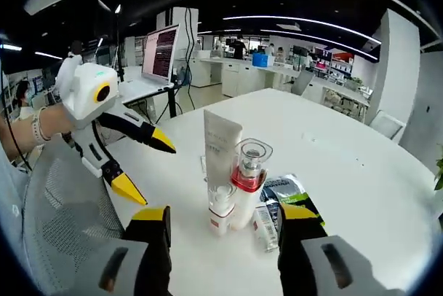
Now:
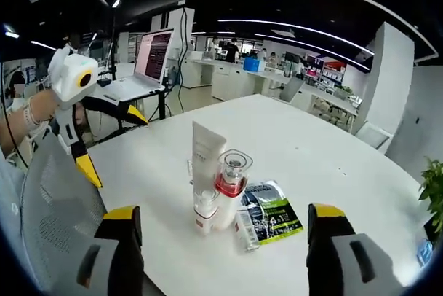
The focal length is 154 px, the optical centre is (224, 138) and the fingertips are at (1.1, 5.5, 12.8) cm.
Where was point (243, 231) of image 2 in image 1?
[262, 229]
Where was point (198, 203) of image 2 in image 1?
[213, 200]
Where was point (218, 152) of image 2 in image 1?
[234, 142]
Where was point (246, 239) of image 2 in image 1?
[265, 238]
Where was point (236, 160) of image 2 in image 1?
[254, 149]
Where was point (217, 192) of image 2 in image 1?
[233, 187]
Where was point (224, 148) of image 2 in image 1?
[240, 137]
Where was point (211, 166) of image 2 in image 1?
[226, 158]
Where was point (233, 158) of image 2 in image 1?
[251, 148]
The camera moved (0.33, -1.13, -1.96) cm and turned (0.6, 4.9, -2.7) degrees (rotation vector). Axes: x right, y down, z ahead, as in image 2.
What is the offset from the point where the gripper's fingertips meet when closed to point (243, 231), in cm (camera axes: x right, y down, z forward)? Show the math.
In image 1: (262, 229)
Lens distortion: too large to triangulate
Estimated depth: about 23.3 cm
Right of the camera: about 3.3 cm
Down from the camera: about 16.3 cm
From the fingertips = (right, down, depth) - fingertips = (3.3, 16.3, 23.3) - (1.1, 5.5, 12.8) = (2.2, 10.8, 10.5) cm
Would the fingertips close on that exact spot? no
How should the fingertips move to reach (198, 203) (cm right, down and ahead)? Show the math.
In image 1: (213, 200)
Lens distortion: small
With the camera's turn undone = (213, 200) rotated by (-0.6, -4.9, 2.7) degrees = (197, 202)
Shift in x = 197 - 198 = -1 px, too small to triangulate
Estimated depth: about 19.0 cm
Right of the camera: about -3.4 cm
Down from the camera: about 8.6 cm
From the fingertips = (right, down, depth) - fingertips = (-3.4, 8.6, 19.0) - (1.1, 5.5, 12.8) = (-4.5, 3.1, 6.2) cm
Would the fingertips close on that exact spot? no
